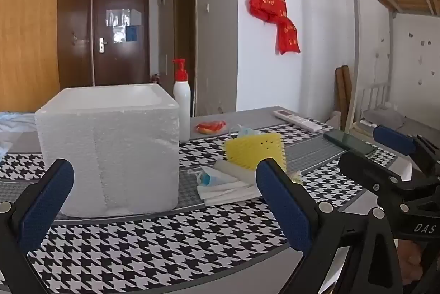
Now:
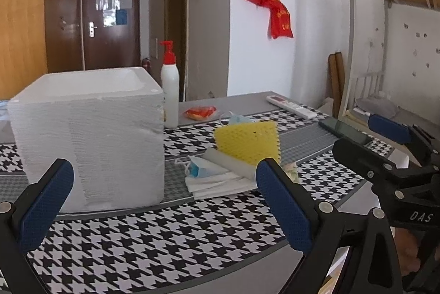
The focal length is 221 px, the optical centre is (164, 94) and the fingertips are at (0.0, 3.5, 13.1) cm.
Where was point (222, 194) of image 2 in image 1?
[232, 201]
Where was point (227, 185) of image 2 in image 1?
[236, 192]
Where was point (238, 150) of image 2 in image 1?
[246, 161]
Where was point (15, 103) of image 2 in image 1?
[42, 114]
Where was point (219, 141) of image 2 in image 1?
[228, 153]
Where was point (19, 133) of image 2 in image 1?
[45, 143]
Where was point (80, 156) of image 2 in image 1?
[102, 164]
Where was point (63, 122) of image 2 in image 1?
[88, 132]
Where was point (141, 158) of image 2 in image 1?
[159, 167]
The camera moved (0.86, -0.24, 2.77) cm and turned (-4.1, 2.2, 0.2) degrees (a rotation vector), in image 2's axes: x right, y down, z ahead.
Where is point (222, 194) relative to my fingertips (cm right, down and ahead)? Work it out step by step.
Same point in image 1: (232, 201)
Lens distortion: too large to triangulate
Depth ≈ 28.3 cm
Right of the camera ≈ 8.3 cm
Down from the camera ≈ 14.1 cm
Offset = (right, down, depth) - fingertips = (8.3, 14.1, 28.3) - (0.0, 3.5, 13.1) = (8.3, 10.6, 15.2) cm
Is that point where the fingertips would close? no
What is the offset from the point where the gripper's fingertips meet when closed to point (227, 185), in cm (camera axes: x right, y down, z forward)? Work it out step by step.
Same point in image 1: (236, 192)
Lens distortion: too large to triangulate
Depth ≈ 29.7 cm
Right of the camera ≈ 9.3 cm
Down from the camera ≈ 13.2 cm
Offset = (right, down, depth) - fingertips = (9.3, 13.2, 29.7) - (0.0, 3.5, 13.1) = (9.3, 9.7, 16.6) cm
Is that point where the fingertips would close? no
